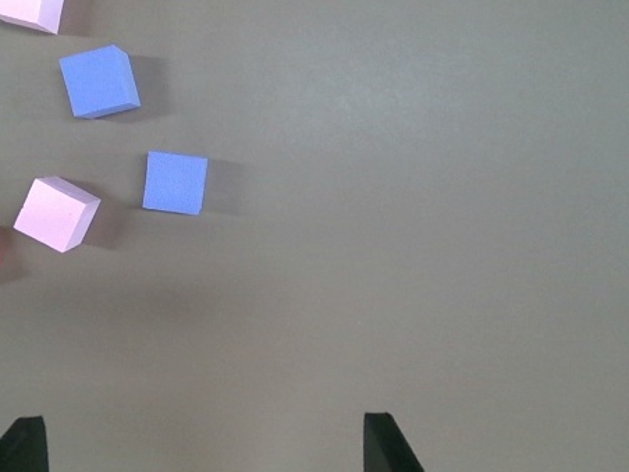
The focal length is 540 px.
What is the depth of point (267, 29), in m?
0.600
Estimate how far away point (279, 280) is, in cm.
64.4
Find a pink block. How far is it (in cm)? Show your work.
Location: (57, 212)
Opposite edges: (42, 242), (71, 184)
Size in pixels = sqrt((71 - 42)**2 + (242 - 184)**2) = 65 px
True size ~ 7.2 cm
Depth = focal length * true size / size in pixels = 540 * 7.2 / 65 = 59.8 cm
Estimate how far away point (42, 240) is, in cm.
58.0
